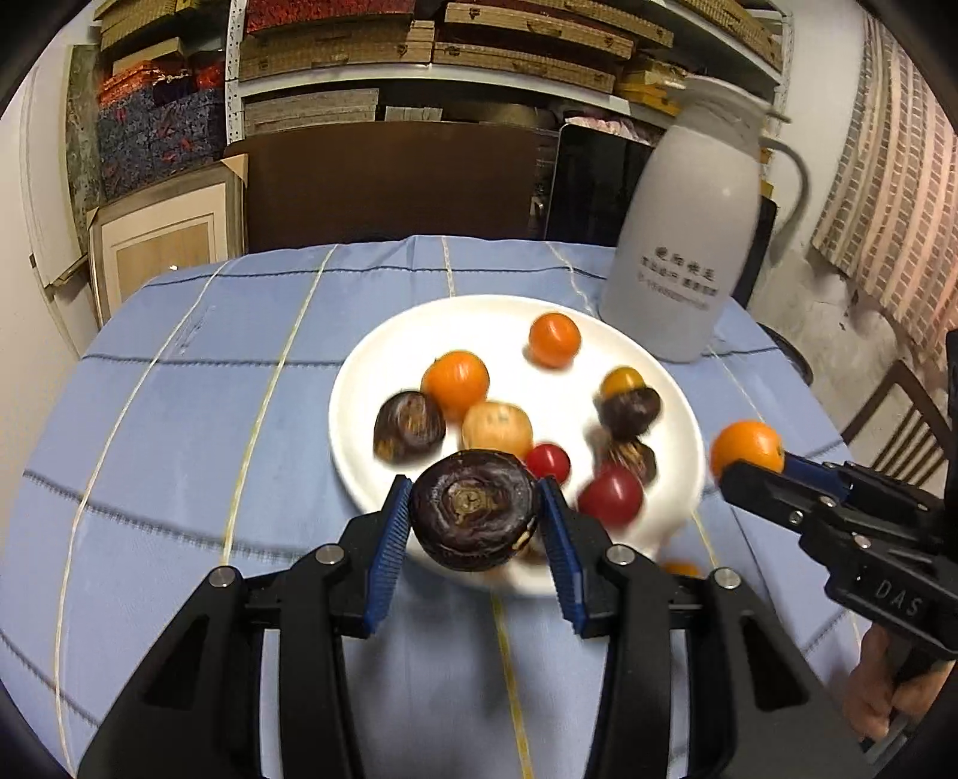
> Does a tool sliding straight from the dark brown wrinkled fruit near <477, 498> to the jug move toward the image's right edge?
yes
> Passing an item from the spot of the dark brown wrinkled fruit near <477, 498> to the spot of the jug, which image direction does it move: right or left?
right
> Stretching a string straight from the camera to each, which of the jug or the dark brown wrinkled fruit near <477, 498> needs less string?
the dark brown wrinkled fruit
